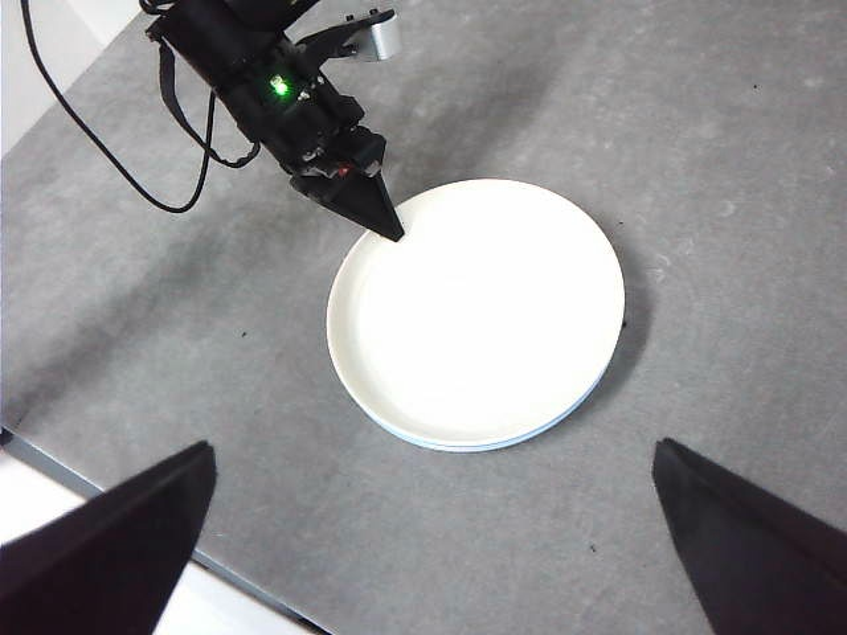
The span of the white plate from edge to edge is 202 mm.
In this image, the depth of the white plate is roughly 432 mm.
